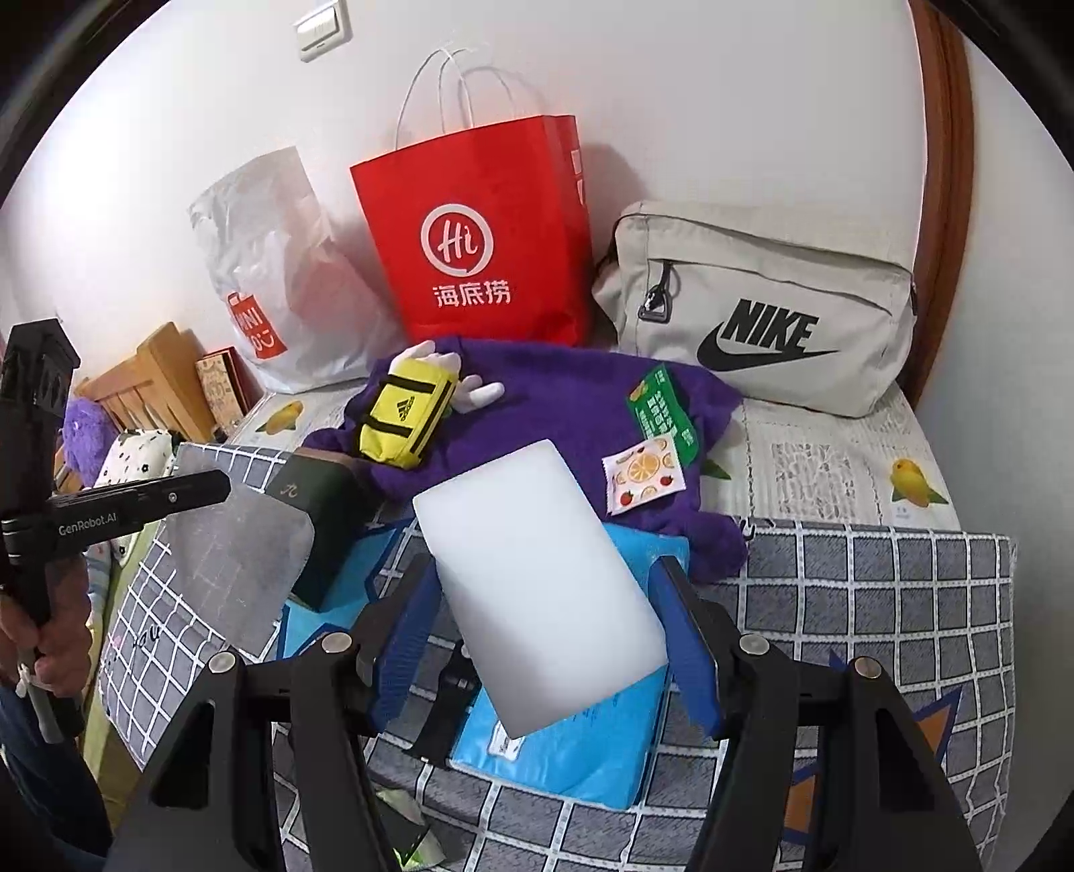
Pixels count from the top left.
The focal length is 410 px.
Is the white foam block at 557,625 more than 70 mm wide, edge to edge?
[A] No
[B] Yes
A

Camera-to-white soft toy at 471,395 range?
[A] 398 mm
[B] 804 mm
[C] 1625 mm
A

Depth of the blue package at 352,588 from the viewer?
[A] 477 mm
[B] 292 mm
B

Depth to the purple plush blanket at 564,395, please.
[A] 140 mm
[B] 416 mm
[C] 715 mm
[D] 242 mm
B

